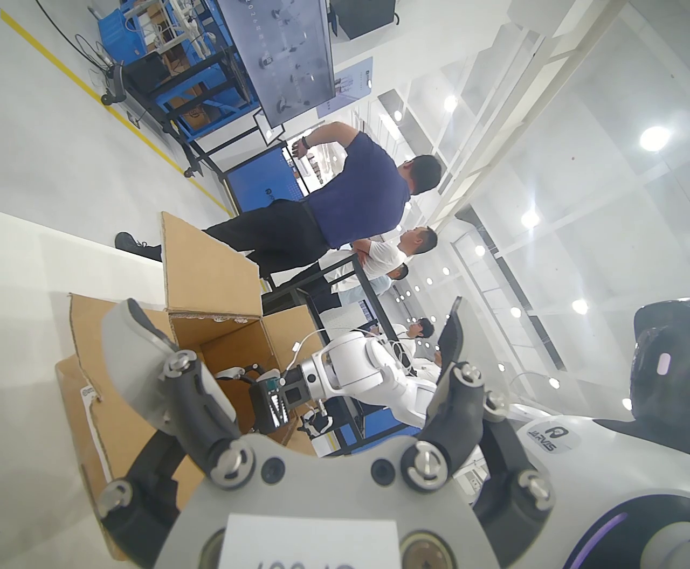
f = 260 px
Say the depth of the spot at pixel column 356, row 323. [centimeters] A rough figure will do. 326 cm
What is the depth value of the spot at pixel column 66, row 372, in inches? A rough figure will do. 11 in
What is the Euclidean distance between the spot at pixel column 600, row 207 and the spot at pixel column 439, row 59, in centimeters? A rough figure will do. 332 cm
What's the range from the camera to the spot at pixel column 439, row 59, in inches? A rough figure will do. 136 in
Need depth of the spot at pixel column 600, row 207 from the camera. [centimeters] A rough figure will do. 372 cm
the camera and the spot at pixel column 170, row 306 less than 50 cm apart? yes
